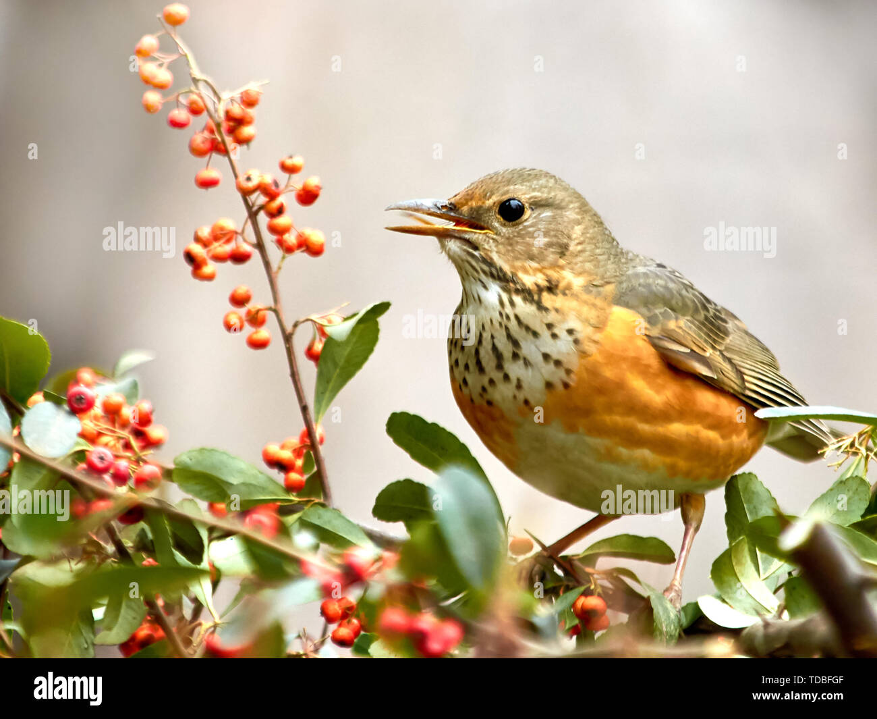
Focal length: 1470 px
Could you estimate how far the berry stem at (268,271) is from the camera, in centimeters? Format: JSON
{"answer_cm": 35.6}

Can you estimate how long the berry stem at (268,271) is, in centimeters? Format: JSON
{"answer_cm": 12.2}

